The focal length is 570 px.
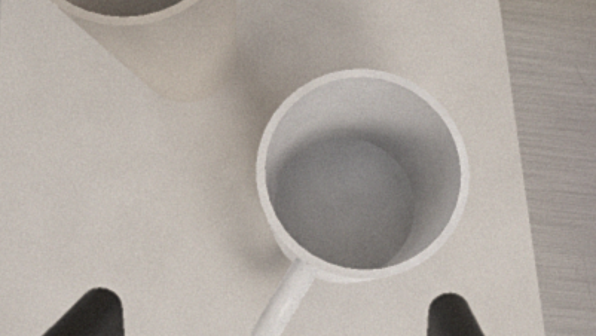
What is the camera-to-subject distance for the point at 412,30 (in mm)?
302

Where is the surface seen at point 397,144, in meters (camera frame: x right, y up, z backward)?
(0.047, 0.011, -0.263)

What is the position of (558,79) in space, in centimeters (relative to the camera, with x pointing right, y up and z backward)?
(14.1, 4.8, -29.8)

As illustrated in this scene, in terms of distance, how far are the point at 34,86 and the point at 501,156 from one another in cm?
23.9

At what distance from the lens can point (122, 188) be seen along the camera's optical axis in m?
0.284

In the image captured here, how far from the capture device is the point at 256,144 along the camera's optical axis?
288 mm

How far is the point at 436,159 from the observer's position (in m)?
0.227

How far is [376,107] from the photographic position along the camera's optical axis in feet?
0.770

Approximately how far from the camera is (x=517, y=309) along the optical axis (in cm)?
27.1

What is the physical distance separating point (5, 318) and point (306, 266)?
158 millimetres

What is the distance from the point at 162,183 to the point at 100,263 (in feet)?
0.156

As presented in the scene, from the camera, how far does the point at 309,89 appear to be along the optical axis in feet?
0.669

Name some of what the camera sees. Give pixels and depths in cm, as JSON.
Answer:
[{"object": "mug", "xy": [355, 185], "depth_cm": 28.0}]

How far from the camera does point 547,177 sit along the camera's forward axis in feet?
0.939
